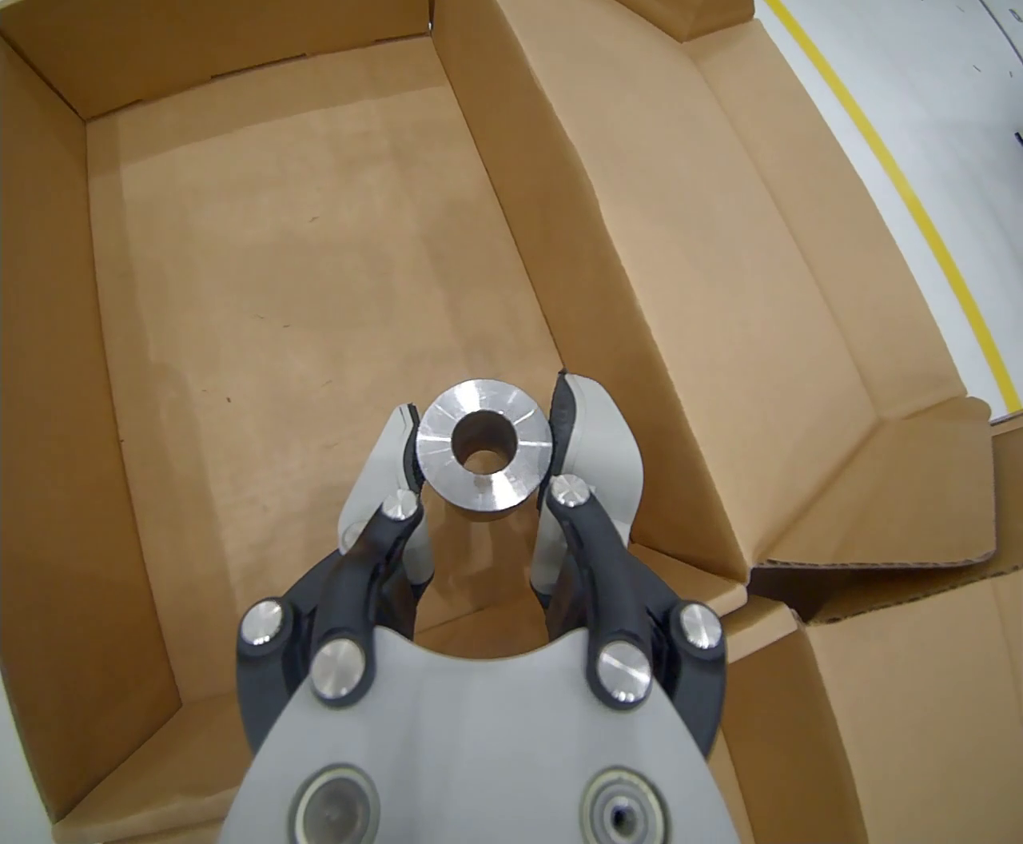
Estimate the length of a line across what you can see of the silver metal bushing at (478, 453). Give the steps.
Real span ≈ 3.8 cm
Opposite edges: (444, 498), (526, 393)
Span in pixels = sqrt((526 - 444)^2 + (498 - 393)^2) = 133 px
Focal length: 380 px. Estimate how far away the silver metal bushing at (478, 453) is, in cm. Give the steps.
Distance from the camera = focal length * real span / span in pixels = 380 * 3.8 / 133 = 10.9 cm
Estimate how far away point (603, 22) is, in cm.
19.1
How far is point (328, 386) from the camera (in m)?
0.175
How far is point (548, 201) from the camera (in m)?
0.154
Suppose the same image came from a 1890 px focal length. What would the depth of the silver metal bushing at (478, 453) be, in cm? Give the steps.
Distance from the camera = focal length * real span / span in pixels = 1890 * 3.8 / 133 = 54.0 cm
